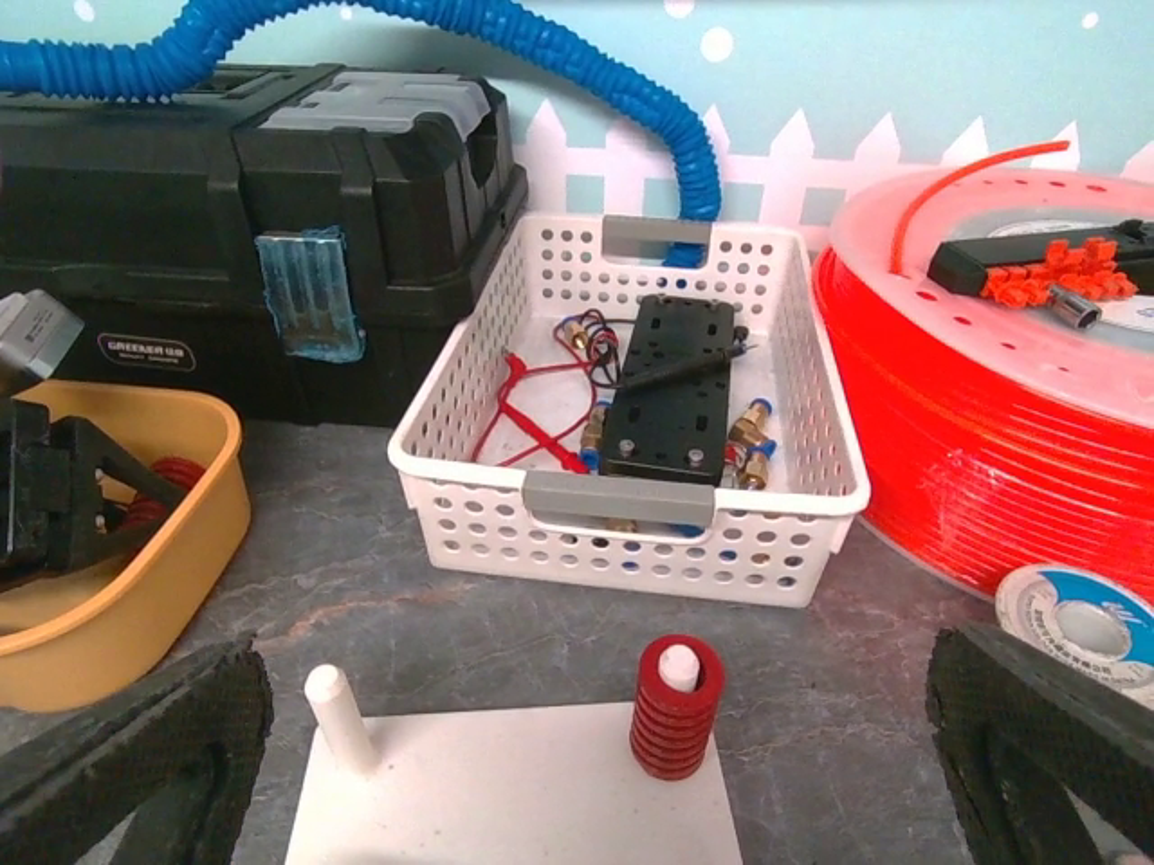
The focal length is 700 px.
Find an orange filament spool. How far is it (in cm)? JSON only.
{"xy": [974, 415], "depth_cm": 30.6}
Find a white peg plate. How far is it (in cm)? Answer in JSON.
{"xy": [523, 793], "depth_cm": 25.7}
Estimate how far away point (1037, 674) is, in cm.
7.4
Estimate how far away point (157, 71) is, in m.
0.37
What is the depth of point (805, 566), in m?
0.31
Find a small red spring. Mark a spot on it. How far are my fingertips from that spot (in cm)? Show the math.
Where the fingertips would meet: pixel (578, 670), depth ≈ 9.6 cm
Small red spring: pixel (675, 709), depth ≈ 23.1 cm
Ahead = object depth − fingertip depth = 23.1 − 9.6 = 13.5 cm
Right of the fingertips ≈ 3.3 cm
Down from the fingertips ≈ 6.0 cm
Distance = √(ahead² + right² + down²) = √(13.5² + 3.3² + 6.0²) = 15.1 cm
